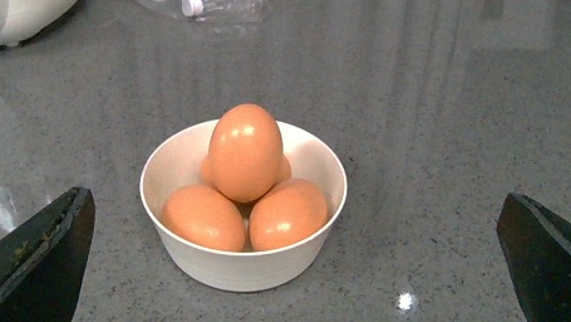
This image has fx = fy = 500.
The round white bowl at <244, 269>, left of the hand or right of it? Left.
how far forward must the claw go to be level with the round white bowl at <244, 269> About 10.0cm.
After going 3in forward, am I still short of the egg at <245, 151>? Yes.
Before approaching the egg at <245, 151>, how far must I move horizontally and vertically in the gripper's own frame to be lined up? Left by 1.0cm, down by 9.6cm.
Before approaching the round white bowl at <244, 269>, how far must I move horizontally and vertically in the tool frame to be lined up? Left by 1.0cm, down by 13.6cm.
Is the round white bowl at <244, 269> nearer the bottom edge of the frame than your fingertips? Yes.
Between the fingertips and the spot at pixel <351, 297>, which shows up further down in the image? The spot at pixel <351, 297>.
